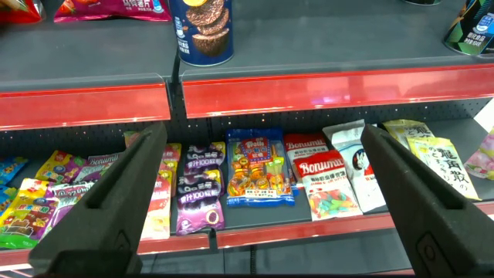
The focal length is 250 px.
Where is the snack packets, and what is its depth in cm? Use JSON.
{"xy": [255, 167], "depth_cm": 65.7}
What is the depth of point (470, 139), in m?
0.775
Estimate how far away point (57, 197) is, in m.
0.653
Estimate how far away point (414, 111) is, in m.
0.808
